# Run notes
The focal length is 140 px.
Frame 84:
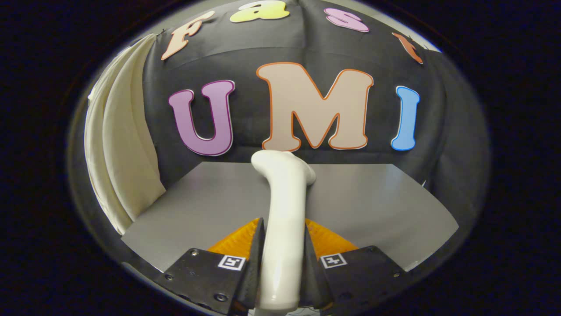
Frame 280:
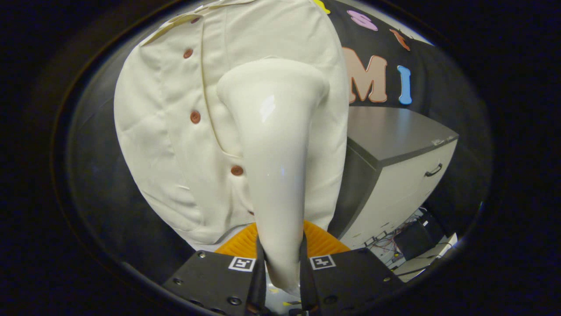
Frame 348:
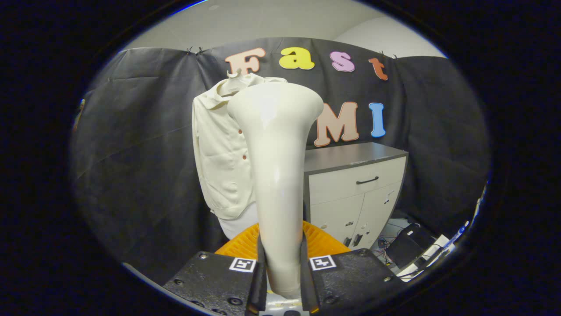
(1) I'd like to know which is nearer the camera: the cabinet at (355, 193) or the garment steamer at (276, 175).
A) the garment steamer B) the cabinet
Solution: A) the garment steamer
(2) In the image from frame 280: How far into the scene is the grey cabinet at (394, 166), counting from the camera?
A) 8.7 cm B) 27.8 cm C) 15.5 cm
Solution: C) 15.5 cm
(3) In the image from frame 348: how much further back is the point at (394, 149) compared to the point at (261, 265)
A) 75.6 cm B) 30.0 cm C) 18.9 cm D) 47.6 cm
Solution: D) 47.6 cm
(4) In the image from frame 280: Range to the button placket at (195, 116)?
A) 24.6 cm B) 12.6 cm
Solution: B) 12.6 cm
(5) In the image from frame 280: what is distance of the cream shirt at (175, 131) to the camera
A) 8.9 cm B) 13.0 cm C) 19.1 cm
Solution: B) 13.0 cm
